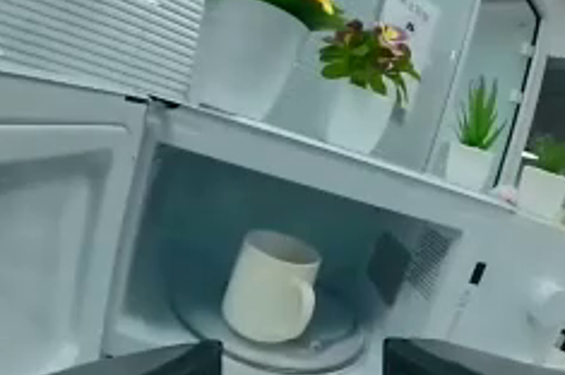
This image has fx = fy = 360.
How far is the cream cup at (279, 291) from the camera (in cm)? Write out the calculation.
True span ≈ 8.5 cm
Endpoints: (229, 276), (314, 302)
Span in the image = √((314 - 229)² + (302 - 276)²) = 89 px
Distance from the camera = focal length × true span / span in the image = 360 × 8.5 / 89 = 34.4 cm
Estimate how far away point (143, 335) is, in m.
0.289
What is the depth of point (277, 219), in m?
0.548
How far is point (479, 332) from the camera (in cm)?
31.3
